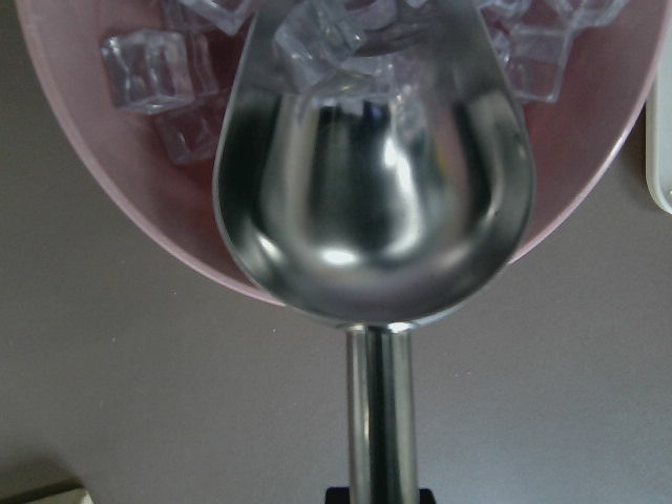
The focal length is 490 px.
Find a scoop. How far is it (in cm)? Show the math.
Location: (372, 205)
Edge pixels: (231, 252), (511, 252)
Size in pixels = 511 − 231 = 280 px
Actual size ≈ 8.0 cm
Depth = focal length × actual size / size in pixels = 490 × 8.0 / 280 = 14.0 cm
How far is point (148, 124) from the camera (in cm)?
18.8
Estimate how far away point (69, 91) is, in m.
0.150
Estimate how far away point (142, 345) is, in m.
0.259
